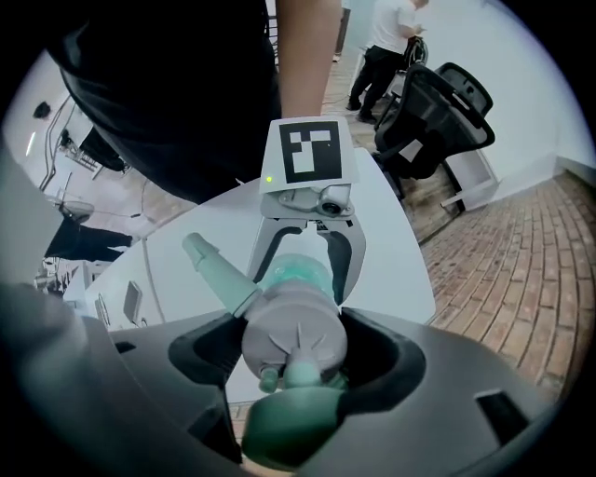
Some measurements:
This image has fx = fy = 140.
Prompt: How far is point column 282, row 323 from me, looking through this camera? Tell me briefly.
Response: The depth is 6.5 cm.

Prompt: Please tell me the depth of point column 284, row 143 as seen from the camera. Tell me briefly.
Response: Roughly 10.3 cm from the viewpoint.

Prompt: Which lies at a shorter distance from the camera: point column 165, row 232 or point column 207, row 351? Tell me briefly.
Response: Point column 207, row 351 is nearer the lens.

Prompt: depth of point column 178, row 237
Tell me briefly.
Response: Close to 34.2 cm.

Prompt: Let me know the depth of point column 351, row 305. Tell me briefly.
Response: 32.2 cm or so.

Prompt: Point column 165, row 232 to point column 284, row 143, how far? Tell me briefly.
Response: I get 46.2 cm.

